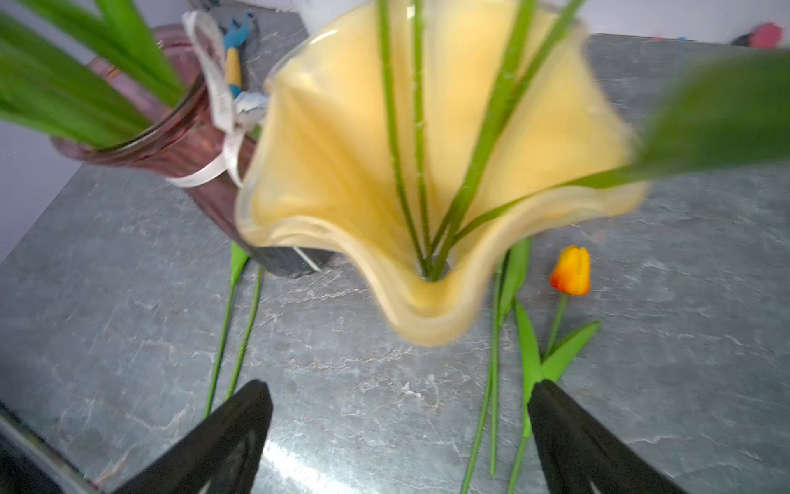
**Question:** What side-to-side motion aligns the claw with the orange tulip?
(A) left: 6.4 in (B) right: 6.4 in
**Answer:** B

**Question:** Along the tool's pointing axis, how far past the tip is the orange tulip?
(A) 6.3 in (B) 27.3 in (C) 3.0 in (D) 13.1 in
**Answer:** A

